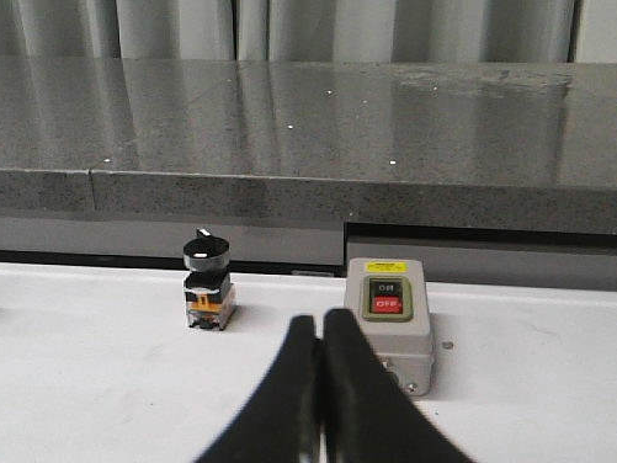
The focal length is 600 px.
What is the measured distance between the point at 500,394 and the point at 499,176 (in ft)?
0.61

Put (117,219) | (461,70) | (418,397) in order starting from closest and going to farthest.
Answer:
(418,397) < (117,219) < (461,70)

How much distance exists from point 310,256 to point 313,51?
66.6 centimetres

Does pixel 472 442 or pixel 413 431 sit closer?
pixel 413 431

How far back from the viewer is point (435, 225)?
1.669ft

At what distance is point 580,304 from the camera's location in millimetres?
504

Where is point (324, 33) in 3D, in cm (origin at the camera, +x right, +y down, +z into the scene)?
(3.0, -36.6, 110.5)

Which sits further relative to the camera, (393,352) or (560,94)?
(560,94)

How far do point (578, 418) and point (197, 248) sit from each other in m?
0.28

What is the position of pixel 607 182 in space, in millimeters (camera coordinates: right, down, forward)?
(242, -39, 488)

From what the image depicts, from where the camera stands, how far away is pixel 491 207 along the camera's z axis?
0.49 metres

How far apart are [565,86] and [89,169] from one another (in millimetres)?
659

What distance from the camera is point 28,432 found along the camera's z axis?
0.38 m

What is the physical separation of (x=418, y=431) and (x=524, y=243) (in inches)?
18.76

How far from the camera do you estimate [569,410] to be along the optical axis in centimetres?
39.3

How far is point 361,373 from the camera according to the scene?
8.9 centimetres

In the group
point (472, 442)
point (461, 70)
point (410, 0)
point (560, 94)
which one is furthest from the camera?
point (410, 0)

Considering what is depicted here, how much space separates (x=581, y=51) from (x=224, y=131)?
711 mm

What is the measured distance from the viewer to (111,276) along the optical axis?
556 millimetres

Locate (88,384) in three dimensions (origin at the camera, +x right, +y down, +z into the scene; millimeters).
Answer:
(-149, 103, 423)

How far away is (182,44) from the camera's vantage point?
1.11 m

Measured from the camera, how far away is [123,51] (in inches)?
44.14

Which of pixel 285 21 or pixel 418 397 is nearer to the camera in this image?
pixel 418 397
